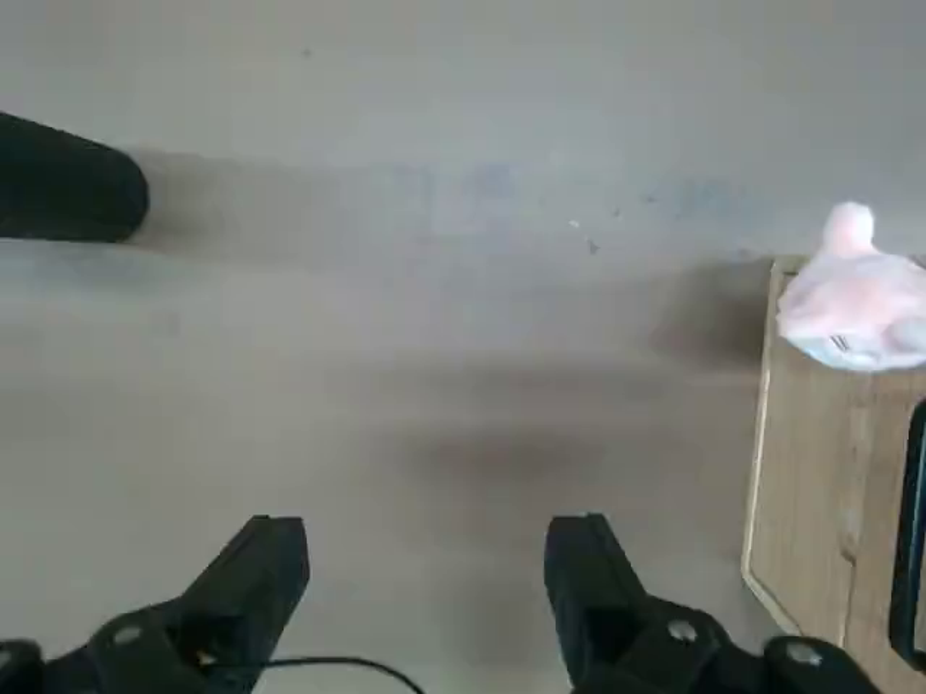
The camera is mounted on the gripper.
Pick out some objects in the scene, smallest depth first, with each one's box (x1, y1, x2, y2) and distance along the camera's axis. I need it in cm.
- black cylinder: [0, 113, 149, 243]; 43.3 cm
- wooden box: [742, 257, 926, 694]; 44.5 cm

